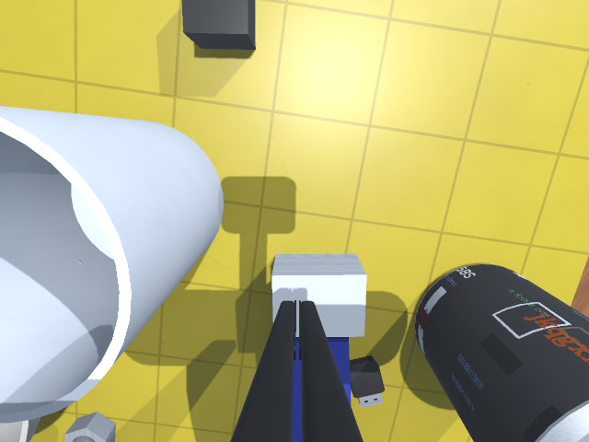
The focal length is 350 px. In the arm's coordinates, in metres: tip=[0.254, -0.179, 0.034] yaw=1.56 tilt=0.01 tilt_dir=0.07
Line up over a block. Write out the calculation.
Block: pixel (324, 287)
Spot straight below the gripper: (297, 281)
Offset right in the picture ≈ 0.013 m
Offset up in the picture ≈ -0.003 m
Picture right, in the arm's axes = (cos(yaw), sin(yaw)) = (cos(1.56), sin(1.56)) = (0.011, 1.000)
Picture up, in the arm's axes = (-sin(yaw), cos(yaw)) = (-1.000, 0.011)
Move = offset right × picture right + offset up × picture up = 0.013 × (0.011, 1.000) + (-0.003) × (-1.000, 0.011) = (0.003, 0.013) m
Goal = tip + move = (0.254, -0.179) + (0.003, 0.013) = (0.257, -0.166) m
Length of the move = √(0.003² + 0.013²) = 0.013 m
Lined up to begin with (within 0.02 m)? 0.013 < 0.02, so yes
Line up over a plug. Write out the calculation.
Plug: pixel (366, 380)
Spot straight below the gripper: (297, 281)
Offset right in the picture ≈ 0.043 m
Offset up in the picture ≈ -0.077 m
Picture right, in the arm's axes = (cos(yaw), sin(yaw)) = (cos(1.56), sin(1.56)) = (0.011, 1.000)
Picture up, in the arm's axes = (-sin(yaw), cos(yaw)) = (-1.000, 0.011)
Move = offset right × picture right + offset up × picture up = 0.043 × (0.011, 1.000) + (-0.077) × (-1.000, 0.011) = (0.077, 0.042) m
Goal = tip + move = (0.254, -0.179) + (0.077, 0.042) = (0.331, -0.137) m
Length of the move = √(0.077² + 0.042²) = 0.088 m
Lined up to begin with (within 0.02 m)? 0.088 ≥ 0.02, so no
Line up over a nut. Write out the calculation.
Nut: pixel (92, 429)
Spot straight below the gripper: (297, 281)
Offset right in the picture ≈ -0.130 m
Offset up in the picture ≈ -0.109 m
Picture right, in the arm's axes = (cos(yaw), sin(yaw)) = (cos(1.56), sin(1.56)) = (0.011, 1.000)
Picture up, in the arm's axes = (-sin(yaw), cos(yaw)) = (-1.000, 0.011)
Move = offset right × picture right + offset up × picture up = -0.130 × (0.011, 1.000) + (-0.109) × (-1.000, 0.011) = (0.108, -0.131) m
Goal = tip + move = (0.254, -0.179) + (0.108, -0.131) = (0.362, -0.310) m
Length of the move = √(0.108² + (-0.131)²) = 0.170 m
Lined up to begin with (within 0.02 m)? 0.170 ≥ 0.02, so no
